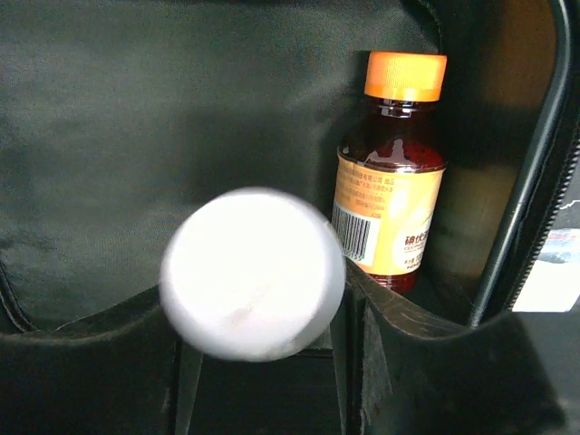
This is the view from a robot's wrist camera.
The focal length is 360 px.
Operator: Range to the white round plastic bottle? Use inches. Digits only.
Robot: 3
